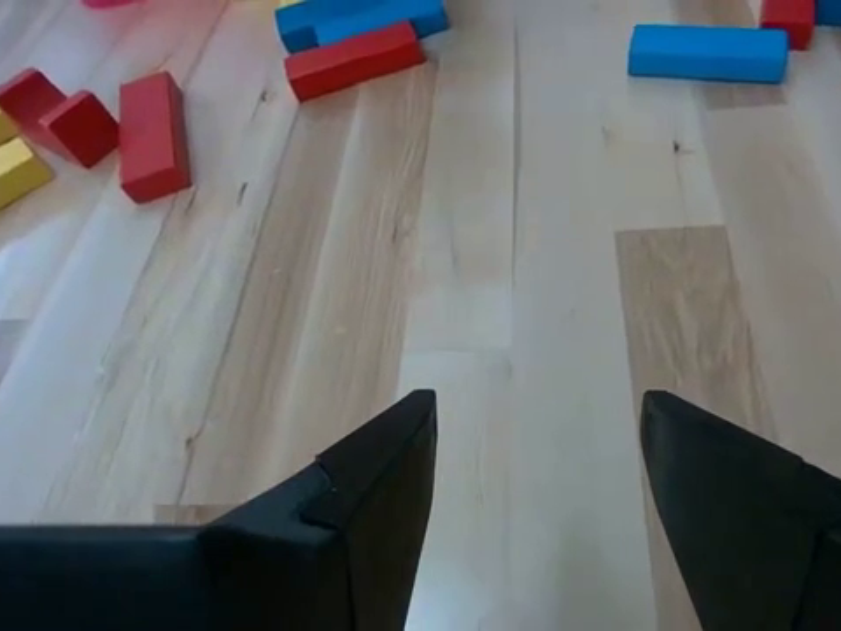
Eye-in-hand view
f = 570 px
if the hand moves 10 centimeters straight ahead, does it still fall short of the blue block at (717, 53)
Yes.
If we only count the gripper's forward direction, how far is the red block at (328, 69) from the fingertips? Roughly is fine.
Around 24 centimeters.
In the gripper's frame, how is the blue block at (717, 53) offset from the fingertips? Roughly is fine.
Right 10 centimeters; up 8 centimeters; forward 21 centimeters.
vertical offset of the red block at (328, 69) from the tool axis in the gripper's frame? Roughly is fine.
Up 8 centimeters.
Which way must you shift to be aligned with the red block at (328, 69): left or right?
Left.
